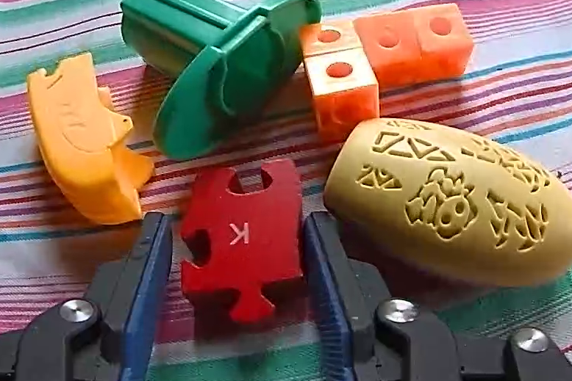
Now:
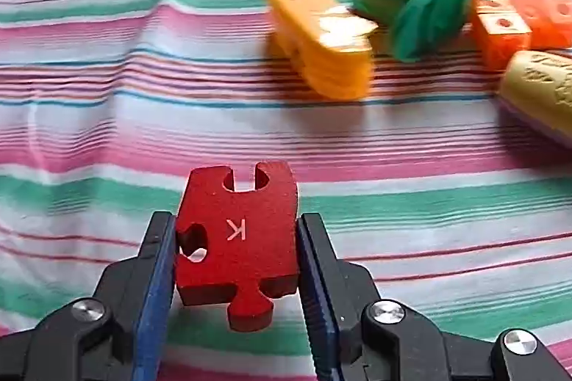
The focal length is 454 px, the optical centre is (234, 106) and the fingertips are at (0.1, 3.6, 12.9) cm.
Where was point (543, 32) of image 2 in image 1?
[411, 65]
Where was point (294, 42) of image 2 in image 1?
[45, 151]
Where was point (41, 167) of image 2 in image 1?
out of view
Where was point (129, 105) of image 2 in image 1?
out of view
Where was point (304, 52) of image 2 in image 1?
[51, 170]
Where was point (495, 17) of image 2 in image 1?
[327, 63]
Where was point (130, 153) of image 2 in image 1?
out of view
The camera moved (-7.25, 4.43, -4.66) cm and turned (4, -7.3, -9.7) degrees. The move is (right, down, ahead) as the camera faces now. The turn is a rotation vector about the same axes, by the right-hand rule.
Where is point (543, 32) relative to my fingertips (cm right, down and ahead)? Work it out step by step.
In image 1: (411, 65)
Lens distortion: too large to triangulate
Depth by eye ≈ 17.9 cm
Right of the camera ≈ 14.9 cm
Down from the camera ≈ -3.6 cm
Offset = (right, down, depth) - fingertips = (14.9, -3.6, 17.9) - (0.1, 3.6, 12.9) = (14.8, -7.2, 5.0) cm
Between the fingers? no
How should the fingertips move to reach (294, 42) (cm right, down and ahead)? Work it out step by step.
In image 1: (45, 151)
Lens distortion: noticeable, but triangulation still works here
Without the rotation = (45, 151) rotated by (-4, 7.3, 9.7) degrees = (101, 154)
Disparity in x = 101 - 294 = -193 px
Pixels from centre = 101 - 234 = -133 px
Depth = (focal length * move right - pixels from centre * move ahead) / disparity = (454 * (-7.25) - (-133) * (-4.66)) / (-193) = (-3291.5 - 619.78) / (-193) = -3911.28 / (-193) = 20.3 cm
Right of the camera = (x - centre x) * depth / focal length = (294 - 234) * 20.3 / 454 = 2.7 cm
Down from the camera = (y - centre y) * depth / focal length = (42 - 106) * 20.3 / 454 = -2.9 cm
Offset = (right, down, depth) - fingertips = (2.7, -2.9, 20.3) - (0.1, 3.6, 12.9) = (2.6, -6.5, 7.4) cm
Between the fingers? no
